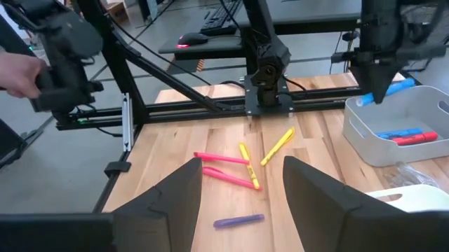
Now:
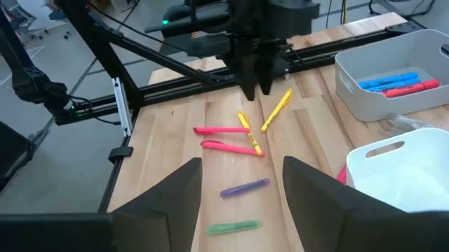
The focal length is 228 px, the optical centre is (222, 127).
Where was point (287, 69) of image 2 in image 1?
[291, 108]
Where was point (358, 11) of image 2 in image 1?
hidden
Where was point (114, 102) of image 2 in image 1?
[119, 115]
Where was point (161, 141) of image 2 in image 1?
[160, 161]
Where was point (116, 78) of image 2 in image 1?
[126, 93]
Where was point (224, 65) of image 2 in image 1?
[230, 95]
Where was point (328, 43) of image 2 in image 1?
[332, 89]
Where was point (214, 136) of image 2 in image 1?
[214, 163]
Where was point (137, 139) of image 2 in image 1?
[137, 156]
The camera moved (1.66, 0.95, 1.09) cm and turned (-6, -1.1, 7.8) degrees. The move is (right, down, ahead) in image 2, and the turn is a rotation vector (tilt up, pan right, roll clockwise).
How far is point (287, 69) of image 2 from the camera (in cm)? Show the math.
In image 1: (291, 108)
Lens distortion: small
Corrected for the turn = (291, 108) rotated by (6, 1.1, -7.8) degrees = (292, 74)
Shift in x = 292 − 287 = 5 px, too small to triangulate
Estimated depth ≈ 56.6 cm
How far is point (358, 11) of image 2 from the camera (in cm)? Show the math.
In image 1: hidden, so can't triangulate
Estimated depth ≈ 238.5 cm
